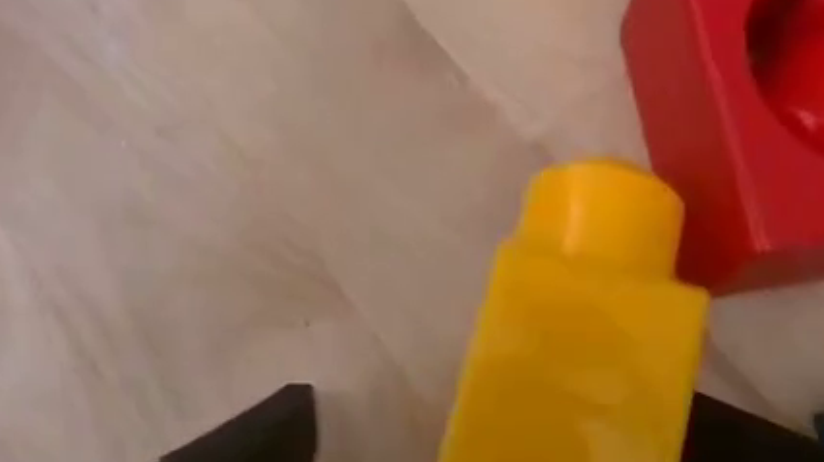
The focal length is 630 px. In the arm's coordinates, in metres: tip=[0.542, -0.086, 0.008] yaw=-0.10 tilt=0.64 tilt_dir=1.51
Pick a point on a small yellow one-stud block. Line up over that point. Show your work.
Small yellow one-stud block: at (577, 391)
Spot straight below the gripper: (494, 419)
Offset right in the picture ~ 0.010 m
Offset up in the picture ~ 0.001 m
Picture right, in the arm's axes = (cos(yaw), sin(yaw)) = (cos(-0.10), sin(-0.10)) = (0.995, -0.100)
Picture up, in the arm's axes = (-sin(yaw), cos(yaw)) = (0.100, 0.995)
Move = offset right * picture right + offset up * picture up = 0.010 * (0.995, -0.100) + 0.001 * (0.100, 0.995) = (0.010, 0.000) m
Goal = tip + move = (0.542, -0.086) + (0.010, 0.000) = (0.552, -0.086) m
Length of the move = sqrt(0.010**2 + 0.000**2) = 0.010 m
Lined up before moving (within 0.02 m)? 0.010 < 0.02, so yes
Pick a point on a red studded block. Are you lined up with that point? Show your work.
Red studded block: at (819, 132)
Spot straight below the gripper: (494, 419)
Offset right in the picture ~ 0.048 m
Offset up in the picture ~ 0.039 m
Picture right, in the arm's axes = (cos(yaw), sin(yaw)) = (cos(-0.10), sin(-0.10)) = (0.995, -0.100)
Picture up, in the arm's axes = (-sin(yaw), cos(yaw)) = (0.100, 0.995)
Move = offset right * picture right + offset up * picture up = 0.048 * (0.995, -0.100) + 0.039 * (0.100, 0.995) = (0.052, 0.034) m
Goal = tip + move = (0.542, -0.086) + (0.052, 0.034) = (0.594, -0.052) m
Length of the move = sqrt(0.052**2 + 0.034**2) = 0.062 m
Lined up (within 0.02 m)? 0.062 >= 0.02, so no
